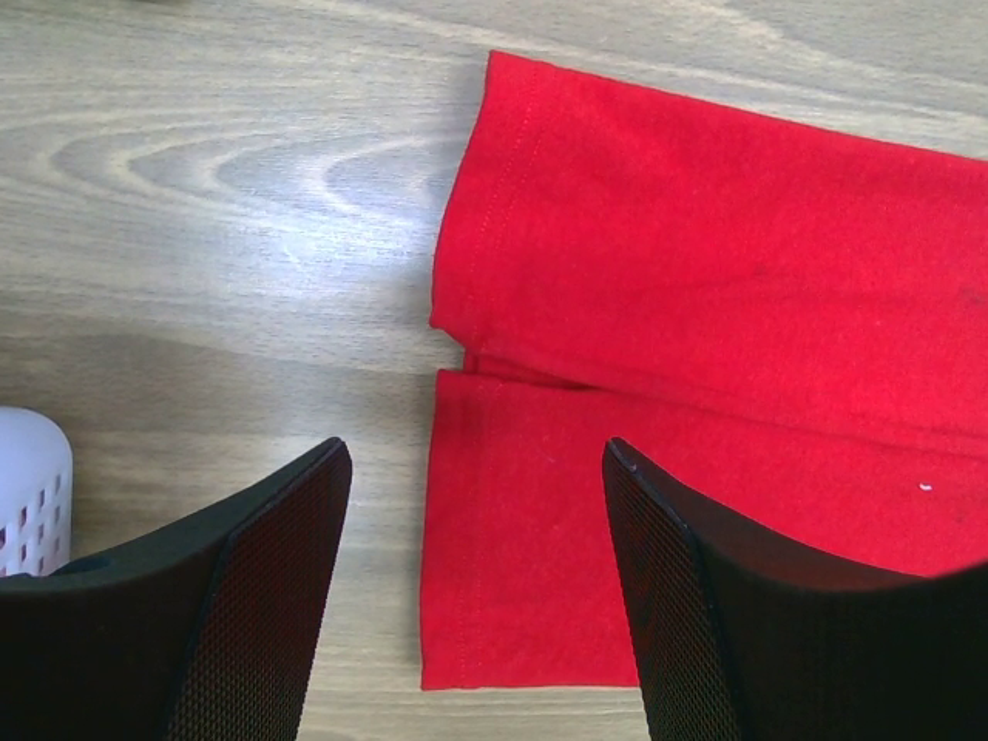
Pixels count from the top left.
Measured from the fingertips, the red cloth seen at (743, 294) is 5 in away.
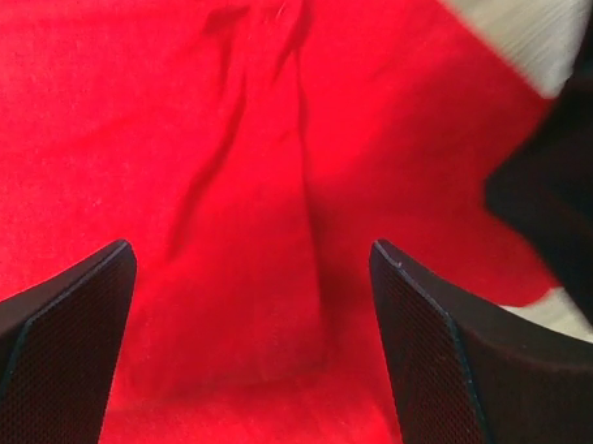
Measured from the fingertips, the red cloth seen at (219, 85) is 3 in away.
